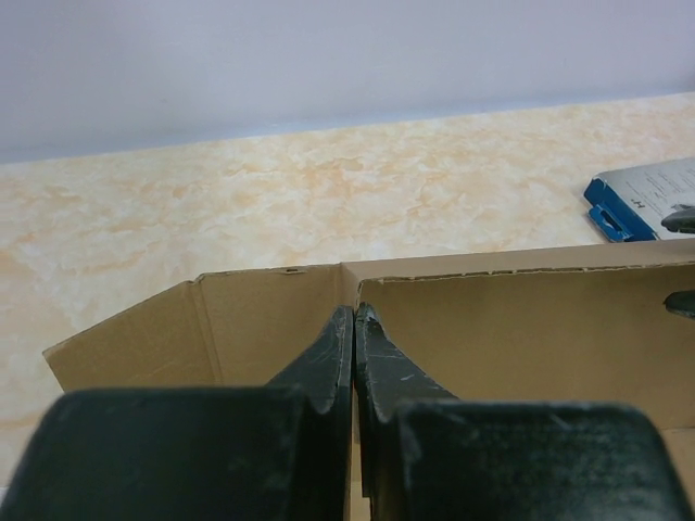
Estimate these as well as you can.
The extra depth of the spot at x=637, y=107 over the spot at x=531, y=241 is 19.2cm.
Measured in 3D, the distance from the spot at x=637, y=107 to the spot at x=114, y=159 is 74.7cm.
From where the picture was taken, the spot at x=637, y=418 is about 3.3cm away.
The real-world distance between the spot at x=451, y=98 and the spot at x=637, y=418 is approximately 62.6cm.
